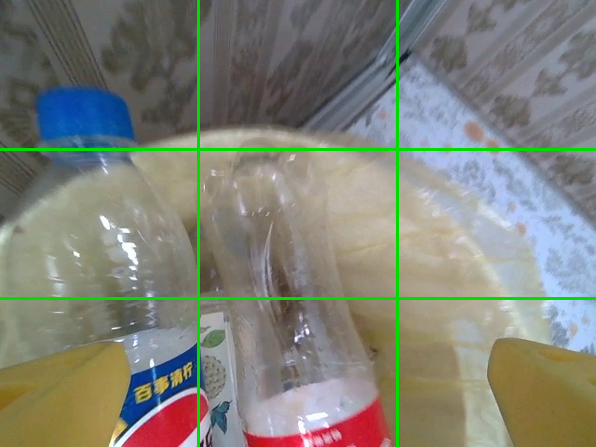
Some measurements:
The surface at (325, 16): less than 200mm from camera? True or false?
false
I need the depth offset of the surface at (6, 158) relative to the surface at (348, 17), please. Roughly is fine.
-215mm
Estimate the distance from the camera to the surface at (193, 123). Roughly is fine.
288mm
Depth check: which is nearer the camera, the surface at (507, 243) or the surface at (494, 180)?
the surface at (507, 243)
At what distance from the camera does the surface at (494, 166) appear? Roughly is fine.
589mm
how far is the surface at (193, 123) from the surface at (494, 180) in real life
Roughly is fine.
495mm
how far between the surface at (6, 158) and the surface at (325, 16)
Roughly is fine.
278mm
